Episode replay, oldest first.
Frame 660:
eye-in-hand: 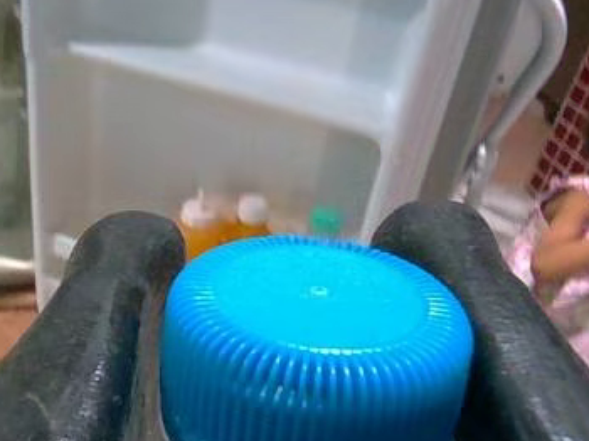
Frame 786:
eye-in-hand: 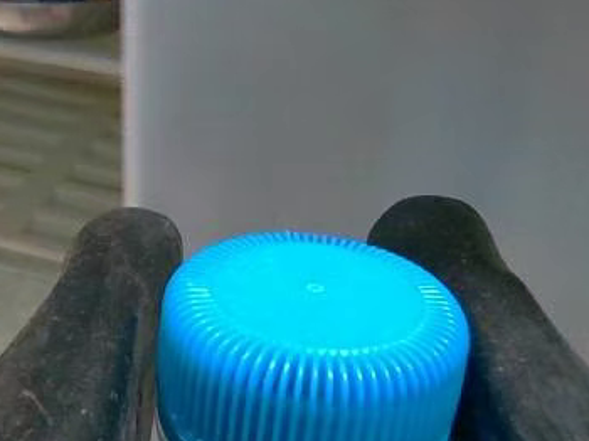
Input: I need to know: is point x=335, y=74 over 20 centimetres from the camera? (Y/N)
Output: N
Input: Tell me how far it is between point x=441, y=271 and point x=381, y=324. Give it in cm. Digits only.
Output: 2
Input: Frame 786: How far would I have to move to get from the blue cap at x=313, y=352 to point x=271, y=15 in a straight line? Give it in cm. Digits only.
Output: 8
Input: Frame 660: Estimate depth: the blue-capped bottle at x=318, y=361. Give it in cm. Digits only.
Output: 6
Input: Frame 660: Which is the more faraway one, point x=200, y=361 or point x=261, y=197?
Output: point x=261, y=197
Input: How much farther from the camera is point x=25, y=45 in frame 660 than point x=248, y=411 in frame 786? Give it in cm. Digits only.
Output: 52
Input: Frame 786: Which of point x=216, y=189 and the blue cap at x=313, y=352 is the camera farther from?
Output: point x=216, y=189
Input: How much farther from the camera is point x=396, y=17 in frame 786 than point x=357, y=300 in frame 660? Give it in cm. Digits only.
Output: 6
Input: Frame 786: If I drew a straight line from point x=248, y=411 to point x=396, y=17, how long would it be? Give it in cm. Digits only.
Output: 9
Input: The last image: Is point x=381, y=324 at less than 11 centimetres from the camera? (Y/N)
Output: Y
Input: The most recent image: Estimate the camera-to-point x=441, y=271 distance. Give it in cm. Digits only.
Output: 8
